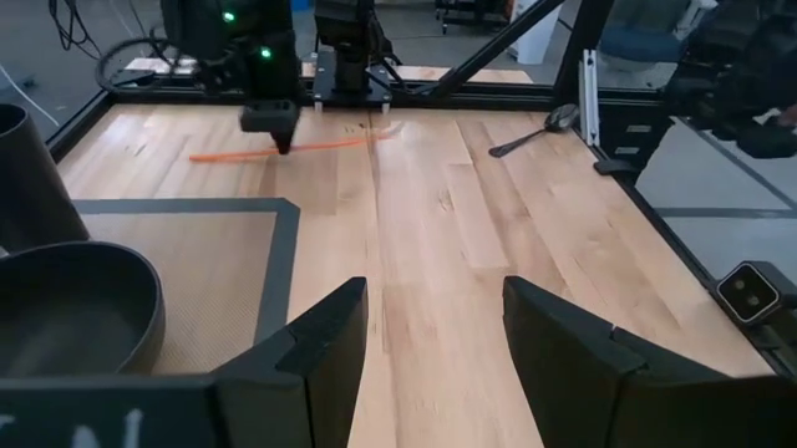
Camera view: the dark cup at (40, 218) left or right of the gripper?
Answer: Left
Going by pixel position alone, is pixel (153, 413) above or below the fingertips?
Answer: Below
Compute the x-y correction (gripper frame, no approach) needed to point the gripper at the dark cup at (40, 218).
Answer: 327 mm left and 56 mm down
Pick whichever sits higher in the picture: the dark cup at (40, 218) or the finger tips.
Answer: The dark cup at (40, 218)
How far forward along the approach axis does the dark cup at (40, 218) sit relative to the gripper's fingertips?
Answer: 233 mm
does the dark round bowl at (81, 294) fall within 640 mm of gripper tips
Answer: Yes
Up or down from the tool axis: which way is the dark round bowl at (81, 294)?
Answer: Down
